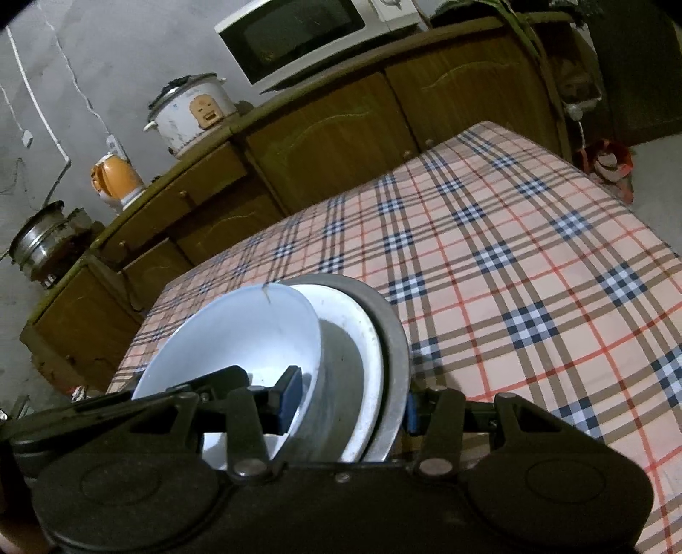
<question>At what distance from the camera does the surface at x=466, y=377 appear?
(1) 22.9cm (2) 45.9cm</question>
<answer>(1)</answer>
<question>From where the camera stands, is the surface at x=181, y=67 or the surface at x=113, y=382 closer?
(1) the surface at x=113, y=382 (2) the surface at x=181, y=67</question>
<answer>(1)</answer>
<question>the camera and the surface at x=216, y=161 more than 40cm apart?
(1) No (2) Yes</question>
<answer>(2)</answer>
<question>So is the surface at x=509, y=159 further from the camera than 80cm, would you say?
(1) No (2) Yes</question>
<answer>(1)</answer>
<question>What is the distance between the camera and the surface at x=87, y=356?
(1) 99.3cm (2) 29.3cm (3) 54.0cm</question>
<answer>(1)</answer>
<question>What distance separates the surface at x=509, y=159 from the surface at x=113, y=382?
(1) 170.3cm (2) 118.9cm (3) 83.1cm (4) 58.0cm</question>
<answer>(3)</answer>
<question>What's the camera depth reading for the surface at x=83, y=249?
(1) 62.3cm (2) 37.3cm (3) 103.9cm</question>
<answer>(3)</answer>
